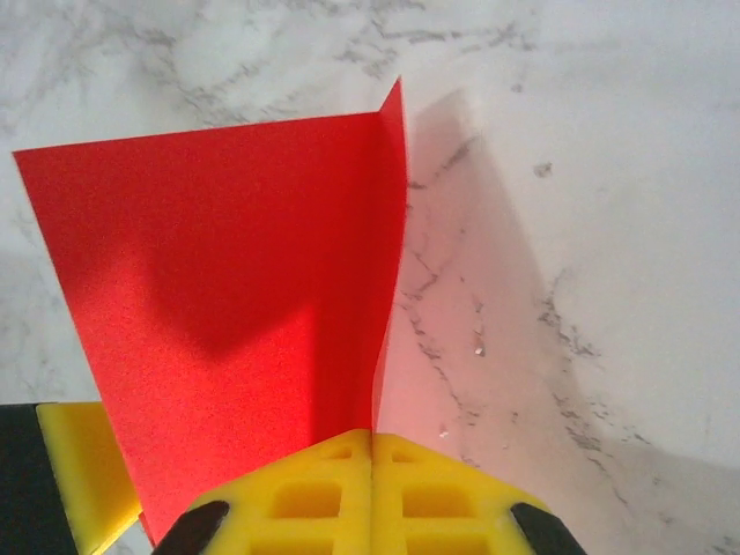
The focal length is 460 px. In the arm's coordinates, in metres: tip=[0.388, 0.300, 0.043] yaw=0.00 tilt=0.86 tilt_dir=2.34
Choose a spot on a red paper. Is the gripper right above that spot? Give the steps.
Red paper: at (224, 259)
Going straight down, the gripper lands at: (443, 436)
Gap right in the picture ≈ -0.025 m
Gap up in the picture ≈ 0.041 m
Picture right, in the arm's axes = (cos(yaw), sin(yaw)) = (cos(0.00), sin(0.00)) = (1.000, 0.000)
Picture up, in the arm's axes = (-sin(yaw), cos(yaw)) = (0.000, 1.000)
Move = gap right × picture right + gap up × picture up = -0.025 × (1.000, 0.000) + 0.041 × (0.000, 1.000) = (-0.025, 0.041) m
New position = tip + move = (0.388, 0.300) + (-0.025, 0.041) = (0.363, 0.341) m
Length of the move = √((-0.025)² + 0.041²) = 0.048 m
Lined up (within 0.02 m)? 0.048 ≥ 0.02, so no
